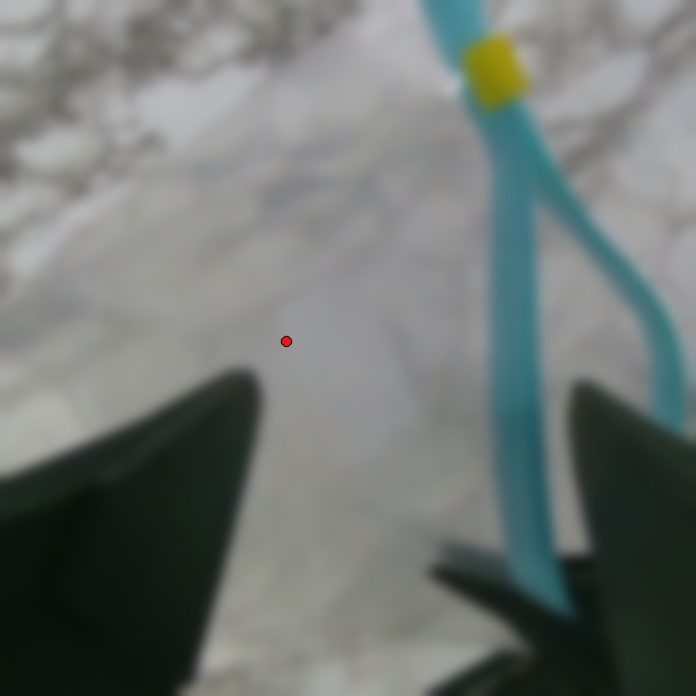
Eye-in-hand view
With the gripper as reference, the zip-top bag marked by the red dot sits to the left.
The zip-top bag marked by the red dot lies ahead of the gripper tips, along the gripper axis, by 12.5 centimeters.
